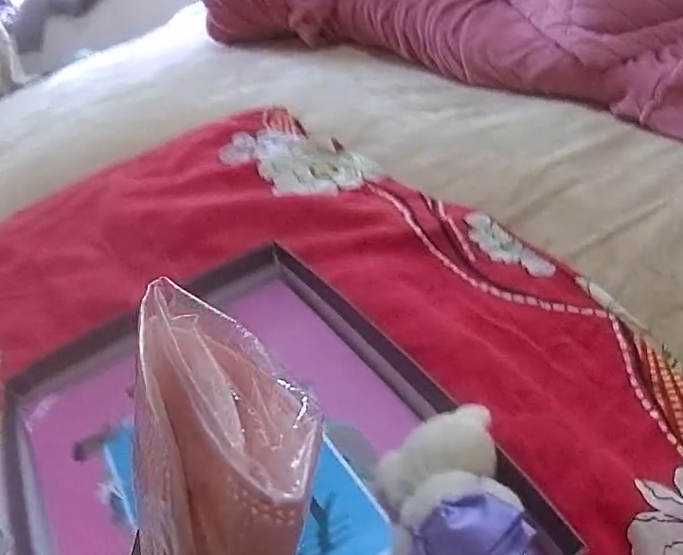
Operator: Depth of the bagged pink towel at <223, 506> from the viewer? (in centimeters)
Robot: about 6.2 cm
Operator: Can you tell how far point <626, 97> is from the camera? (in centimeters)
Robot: about 55.9 cm
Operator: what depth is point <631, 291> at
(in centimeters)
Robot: about 35.3 cm
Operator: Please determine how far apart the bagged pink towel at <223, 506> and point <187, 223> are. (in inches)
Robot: about 18.5 in
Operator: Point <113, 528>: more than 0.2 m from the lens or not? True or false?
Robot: true
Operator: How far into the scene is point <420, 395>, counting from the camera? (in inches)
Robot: about 11.9 in
